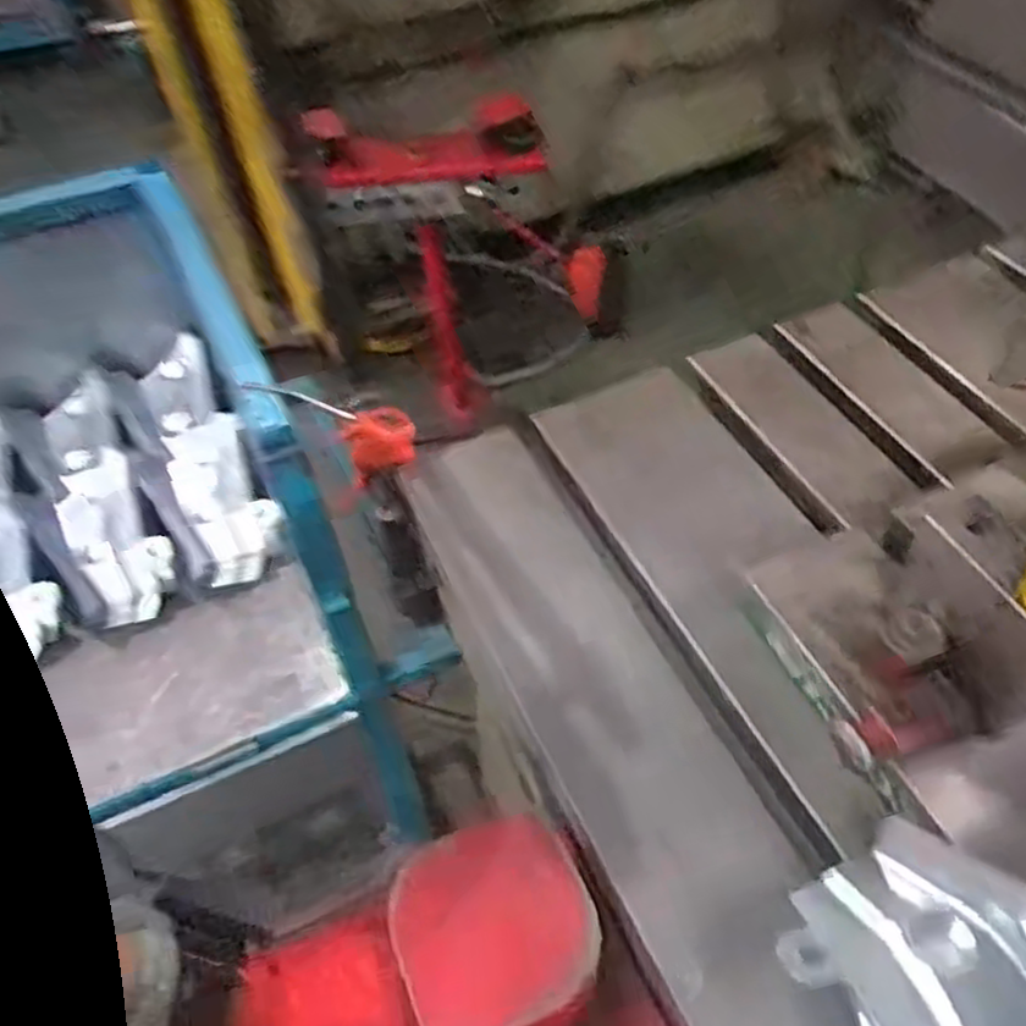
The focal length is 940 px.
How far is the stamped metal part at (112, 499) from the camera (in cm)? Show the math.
Opposite edges: (63, 399), (153, 619)
Actual size: about 31.0 cm
Size in pixels = sqrt((153 - 63)^2 + (619 - 399)^2) = 238 px
Distance = focal length * actual size / size in pixels = 940 * 31.0 / 238 = 122.4 cm
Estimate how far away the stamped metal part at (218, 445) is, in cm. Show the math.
Opposite edges: (168, 350), (261, 578)
Actual size: about 32.6 cm
Size in pixels = sqrt((261 - 168)^2 + (578 - 350)^2) = 246 px
Distance = focal length * actual size / size in pixels = 940 * 32.6 / 246 = 124.6 cm
